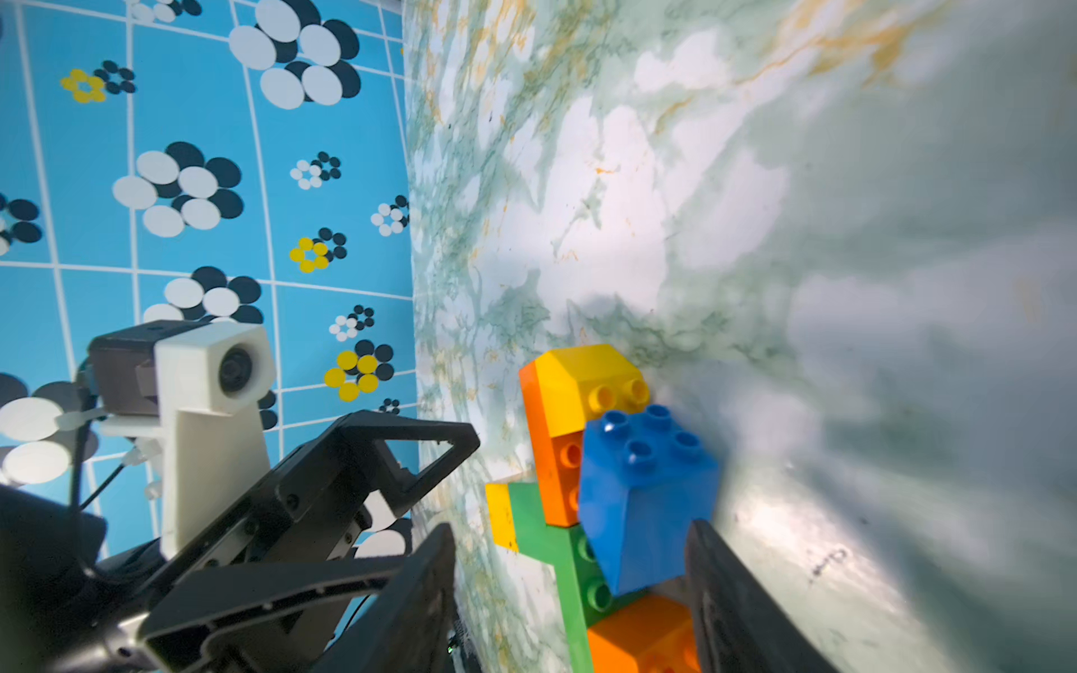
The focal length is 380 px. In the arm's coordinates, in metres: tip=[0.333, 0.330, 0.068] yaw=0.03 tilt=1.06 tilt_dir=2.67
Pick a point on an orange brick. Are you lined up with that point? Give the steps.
Orange brick: at (558, 454)
Where the gripper would land if lowered straight down: (616, 523)
Error right in the picture: about -0.043 m
Error up in the picture: about 0.004 m
Picture right, in the arm's axes = (cos(yaw), sin(yaw)) = (cos(0.03), sin(0.03)) = (1.000, 0.030)
Picture up, in the arm's axes = (-sin(yaw), cos(yaw)) = (-0.030, 1.000)
Move = error right * picture right + error up * picture up = -0.043 * (1.000, 0.030) + 0.004 * (-0.030, 1.000) = (-0.043, 0.003) m
Goal = tip + move = (0.333, 0.330) + (-0.043, 0.003) = (0.290, 0.333) m
Distance to move = sqrt((-0.043)^2 + 0.003^2) = 0.043 m
Lined up (within 0.02 m)? 0.043 >= 0.02, so no
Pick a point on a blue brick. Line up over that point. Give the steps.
Blue brick: at (648, 473)
Where the gripper would land if lowered straight down: (616, 523)
Error right in the picture: about 0.005 m
Error up in the picture: about 0.014 m
Picture right, in the arm's axes = (cos(yaw), sin(yaw)) = (cos(0.03), sin(0.03)) = (1.000, 0.030)
Picture up, in the arm's axes = (-sin(yaw), cos(yaw)) = (-0.030, 1.000)
Move = error right * picture right + error up * picture up = 0.005 * (1.000, 0.030) + 0.014 * (-0.030, 1.000) = (0.005, 0.014) m
Goal = tip + move = (0.333, 0.330) + (0.005, 0.014) = (0.338, 0.344) m
Distance to move = sqrt(0.005^2 + 0.014^2) = 0.015 m
Lined up already (within 0.02 m)? 0.015 < 0.02, so yes
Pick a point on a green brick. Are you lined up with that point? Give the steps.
Green brick: at (555, 545)
Where the gripper would land if lowered straight down: (616, 523)
Error right in the picture: about -0.045 m
Error up in the picture: about -0.030 m
Picture right, in the arm's axes = (cos(yaw), sin(yaw)) = (cos(0.03), sin(0.03)) = (1.000, 0.030)
Picture up, in the arm's axes = (-sin(yaw), cos(yaw)) = (-0.030, 1.000)
Move = error right * picture right + error up * picture up = -0.045 * (1.000, 0.030) + (-0.030) * (-0.030, 1.000) = (-0.044, -0.031) m
Goal = tip + move = (0.333, 0.330) + (-0.044, -0.031) = (0.289, 0.299) m
Distance to move = sqrt((-0.044)^2 + (-0.031)^2) = 0.054 m
Lined up (within 0.02 m)? 0.054 >= 0.02, so no
